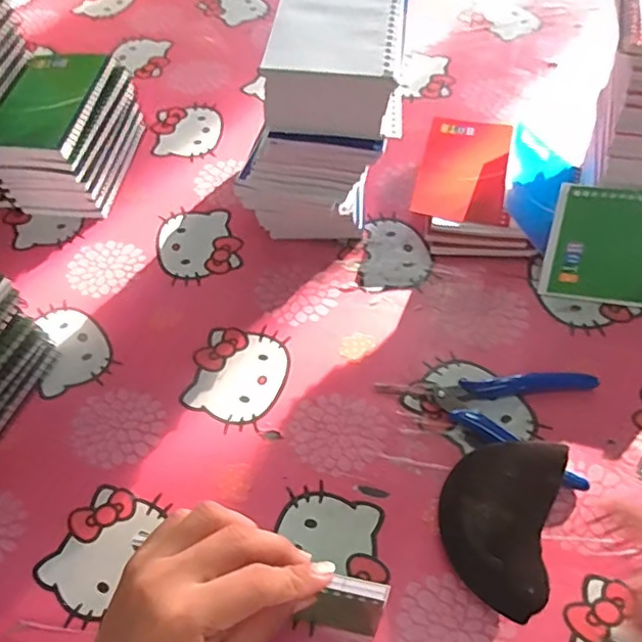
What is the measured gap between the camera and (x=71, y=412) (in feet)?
1.384

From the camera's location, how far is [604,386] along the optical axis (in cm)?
41.3

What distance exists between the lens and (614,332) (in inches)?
17.41

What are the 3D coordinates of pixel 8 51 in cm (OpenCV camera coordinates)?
(-28.1, -23.9, 54.2)

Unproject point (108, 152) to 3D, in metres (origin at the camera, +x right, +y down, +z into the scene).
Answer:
(-0.196, -0.152, 0.548)

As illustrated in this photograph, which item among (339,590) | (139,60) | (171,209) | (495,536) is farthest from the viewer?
(139,60)

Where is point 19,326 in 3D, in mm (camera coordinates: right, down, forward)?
(-214, 5, 406)

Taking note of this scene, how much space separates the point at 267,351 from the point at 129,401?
111 mm

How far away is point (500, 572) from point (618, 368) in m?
0.187

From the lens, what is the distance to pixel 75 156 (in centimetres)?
49.7

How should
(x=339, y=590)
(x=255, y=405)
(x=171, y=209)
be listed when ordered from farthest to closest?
(x=171, y=209) > (x=255, y=405) > (x=339, y=590)

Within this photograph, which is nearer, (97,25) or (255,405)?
(255,405)

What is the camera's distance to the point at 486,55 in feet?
2.194

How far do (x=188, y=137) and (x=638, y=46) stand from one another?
0.396 metres

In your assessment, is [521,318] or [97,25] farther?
[97,25]

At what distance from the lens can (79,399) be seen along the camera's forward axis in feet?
1.403

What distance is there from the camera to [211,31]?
0.731m

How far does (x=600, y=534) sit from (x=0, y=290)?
41.7 centimetres

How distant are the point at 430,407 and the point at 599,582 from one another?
0.150 m

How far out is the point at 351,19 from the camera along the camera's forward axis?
1.296ft

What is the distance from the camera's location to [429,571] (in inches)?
13.56

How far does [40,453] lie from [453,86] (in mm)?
533

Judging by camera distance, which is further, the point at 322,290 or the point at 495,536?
the point at 322,290
